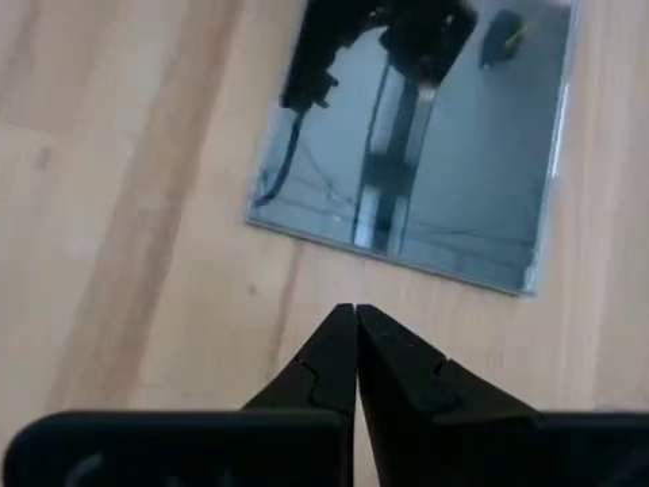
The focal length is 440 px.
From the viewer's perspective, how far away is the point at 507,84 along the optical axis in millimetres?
193

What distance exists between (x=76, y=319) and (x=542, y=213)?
187mm

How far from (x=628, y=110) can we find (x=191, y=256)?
0.675ft

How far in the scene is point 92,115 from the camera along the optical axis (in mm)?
155

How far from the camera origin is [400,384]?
6.9 centimetres

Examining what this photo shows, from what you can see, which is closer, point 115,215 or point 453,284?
point 115,215

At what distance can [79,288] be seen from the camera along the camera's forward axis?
0.148 metres

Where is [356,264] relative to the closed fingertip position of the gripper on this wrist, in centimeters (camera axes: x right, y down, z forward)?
(0.4, -1.1, 6.0)

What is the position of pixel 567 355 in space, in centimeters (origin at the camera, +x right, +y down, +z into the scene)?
(10.1, 4.6, 18.3)

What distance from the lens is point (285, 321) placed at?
16.1cm

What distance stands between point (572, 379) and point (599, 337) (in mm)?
22

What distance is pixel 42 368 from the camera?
0.143 m

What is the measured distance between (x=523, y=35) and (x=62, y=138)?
0.643 ft

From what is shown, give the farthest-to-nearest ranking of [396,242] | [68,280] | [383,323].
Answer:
[396,242] > [68,280] > [383,323]

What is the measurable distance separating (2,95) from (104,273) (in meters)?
0.073

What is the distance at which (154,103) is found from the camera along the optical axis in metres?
0.161

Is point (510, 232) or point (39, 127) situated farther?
point (510, 232)

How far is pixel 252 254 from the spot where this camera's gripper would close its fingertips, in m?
0.064

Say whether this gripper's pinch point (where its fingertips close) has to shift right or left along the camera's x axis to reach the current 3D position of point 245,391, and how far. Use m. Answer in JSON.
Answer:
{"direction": "left", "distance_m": 0.036}

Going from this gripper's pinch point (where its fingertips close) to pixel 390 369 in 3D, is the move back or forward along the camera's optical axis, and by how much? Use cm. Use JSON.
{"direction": "back", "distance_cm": 3.5}

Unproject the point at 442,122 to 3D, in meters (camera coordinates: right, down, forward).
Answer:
(0.049, -0.050, 0.184)

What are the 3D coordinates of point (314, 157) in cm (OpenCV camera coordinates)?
(-0.4, -3.3, 17.0)

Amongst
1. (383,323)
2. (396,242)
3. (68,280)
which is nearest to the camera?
(383,323)

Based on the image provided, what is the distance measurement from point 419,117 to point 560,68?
75 mm

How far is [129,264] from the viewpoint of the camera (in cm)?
15.2

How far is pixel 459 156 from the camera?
0.184 metres

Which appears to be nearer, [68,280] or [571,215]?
[68,280]
